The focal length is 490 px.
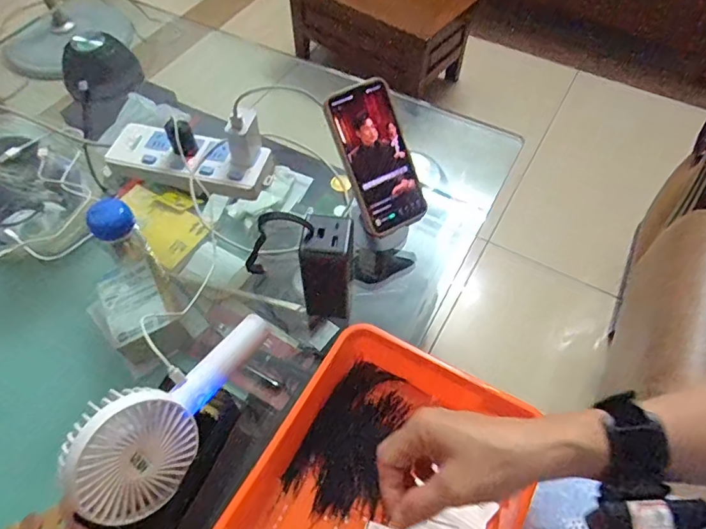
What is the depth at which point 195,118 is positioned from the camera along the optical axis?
1.04 metres

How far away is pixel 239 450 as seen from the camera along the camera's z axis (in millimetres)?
535

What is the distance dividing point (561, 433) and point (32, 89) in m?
1.67

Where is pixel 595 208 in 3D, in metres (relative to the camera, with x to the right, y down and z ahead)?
(0.596, -0.139, 1.205)

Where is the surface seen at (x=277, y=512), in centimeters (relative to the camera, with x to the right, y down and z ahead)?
(-7.1, 23.2, 45.8)

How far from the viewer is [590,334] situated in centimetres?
127.4

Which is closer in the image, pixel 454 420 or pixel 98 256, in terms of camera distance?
pixel 454 420

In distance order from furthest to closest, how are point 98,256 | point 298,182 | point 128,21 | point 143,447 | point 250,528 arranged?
point 128,21 → point 298,182 → point 98,256 → point 250,528 → point 143,447

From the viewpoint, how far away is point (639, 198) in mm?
1152

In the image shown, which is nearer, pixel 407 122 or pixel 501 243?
pixel 407 122

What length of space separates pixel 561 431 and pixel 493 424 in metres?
0.04

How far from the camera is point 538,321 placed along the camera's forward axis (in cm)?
131.1

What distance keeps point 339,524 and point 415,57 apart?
4.813ft

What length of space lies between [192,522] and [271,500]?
0.09m

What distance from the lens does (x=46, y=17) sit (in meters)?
1.78

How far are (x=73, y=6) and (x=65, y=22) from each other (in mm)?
69

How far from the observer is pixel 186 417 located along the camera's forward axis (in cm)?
41.7

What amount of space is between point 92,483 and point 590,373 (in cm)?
127.9

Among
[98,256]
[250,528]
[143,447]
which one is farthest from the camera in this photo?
[98,256]

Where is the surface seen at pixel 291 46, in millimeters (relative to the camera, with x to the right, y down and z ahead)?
(-226, -804, 1800)

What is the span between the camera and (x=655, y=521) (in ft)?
1.00

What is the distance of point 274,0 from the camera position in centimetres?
169.5

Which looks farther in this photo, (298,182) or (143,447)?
(298,182)
